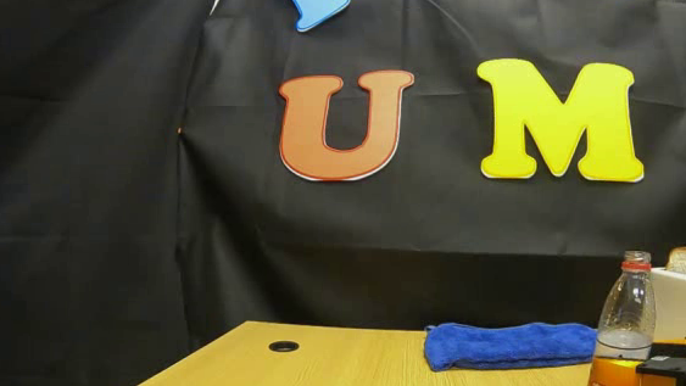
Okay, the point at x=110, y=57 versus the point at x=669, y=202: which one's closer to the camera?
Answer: point at x=669, y=202
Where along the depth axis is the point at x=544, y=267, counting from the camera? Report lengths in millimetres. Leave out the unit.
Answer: 638
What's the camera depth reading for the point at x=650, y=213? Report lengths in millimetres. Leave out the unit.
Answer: 577
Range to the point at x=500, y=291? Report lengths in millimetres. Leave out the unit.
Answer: 660
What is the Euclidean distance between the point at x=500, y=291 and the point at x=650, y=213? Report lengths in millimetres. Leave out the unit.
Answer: 359
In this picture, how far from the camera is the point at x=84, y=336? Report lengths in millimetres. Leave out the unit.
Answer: 633
